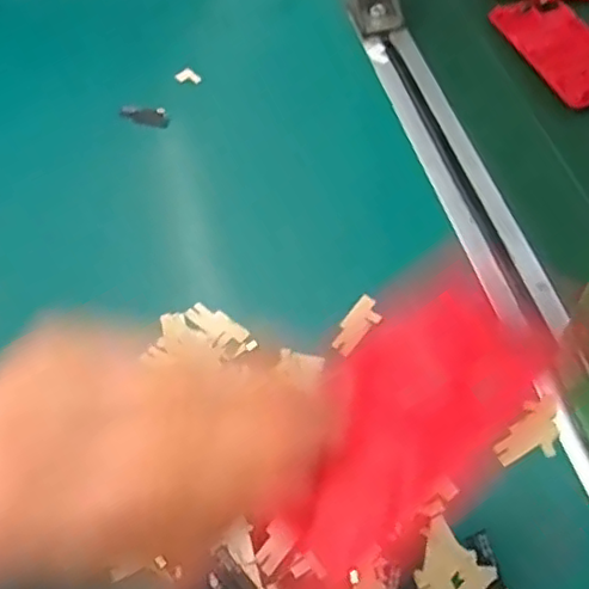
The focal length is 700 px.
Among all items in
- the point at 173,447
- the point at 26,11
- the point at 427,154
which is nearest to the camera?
the point at 173,447

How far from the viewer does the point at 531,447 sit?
37.3 centimetres

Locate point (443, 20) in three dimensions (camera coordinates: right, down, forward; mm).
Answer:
(121, -222, 561)

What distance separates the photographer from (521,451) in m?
0.373

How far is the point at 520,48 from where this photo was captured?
528 mm

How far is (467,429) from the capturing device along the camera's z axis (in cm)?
38.1

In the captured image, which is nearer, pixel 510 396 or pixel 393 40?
pixel 510 396

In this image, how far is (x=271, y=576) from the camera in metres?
0.345

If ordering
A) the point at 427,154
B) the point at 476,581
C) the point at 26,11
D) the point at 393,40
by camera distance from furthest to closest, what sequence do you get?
the point at 26,11 → the point at 393,40 → the point at 427,154 → the point at 476,581

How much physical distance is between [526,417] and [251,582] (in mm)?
167

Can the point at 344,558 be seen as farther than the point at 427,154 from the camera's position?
No

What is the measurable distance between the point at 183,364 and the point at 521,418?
0.252 m

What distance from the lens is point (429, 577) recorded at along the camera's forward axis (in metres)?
0.342

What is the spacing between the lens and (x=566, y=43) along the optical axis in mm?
520

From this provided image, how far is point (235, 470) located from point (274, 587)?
192 mm

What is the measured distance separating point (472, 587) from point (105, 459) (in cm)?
23.4

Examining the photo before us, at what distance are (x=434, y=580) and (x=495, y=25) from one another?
40.6cm

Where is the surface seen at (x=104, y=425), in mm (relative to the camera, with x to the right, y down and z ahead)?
(-47, 33, 178)

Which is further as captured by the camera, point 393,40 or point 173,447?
point 393,40

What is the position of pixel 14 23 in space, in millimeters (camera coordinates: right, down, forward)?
(-237, -230, 595)

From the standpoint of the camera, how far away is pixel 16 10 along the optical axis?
23.69 inches

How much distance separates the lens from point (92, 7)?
0.605 m

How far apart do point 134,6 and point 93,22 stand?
0.037 meters
